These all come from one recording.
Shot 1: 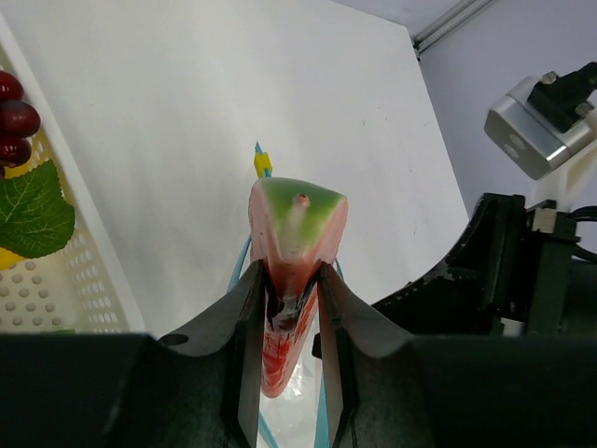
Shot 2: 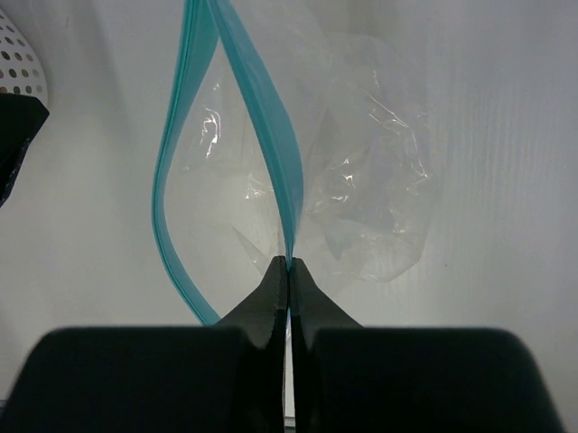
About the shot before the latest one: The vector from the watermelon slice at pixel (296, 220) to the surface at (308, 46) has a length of 490 mm.
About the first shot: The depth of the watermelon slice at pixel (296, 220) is 130 mm.
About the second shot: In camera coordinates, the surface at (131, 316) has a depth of 359 mm.
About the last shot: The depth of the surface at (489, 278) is 276 mm.
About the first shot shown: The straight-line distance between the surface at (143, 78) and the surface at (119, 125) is 63 mm.
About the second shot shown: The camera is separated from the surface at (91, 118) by 292 mm.
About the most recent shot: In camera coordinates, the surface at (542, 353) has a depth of 290 mm.
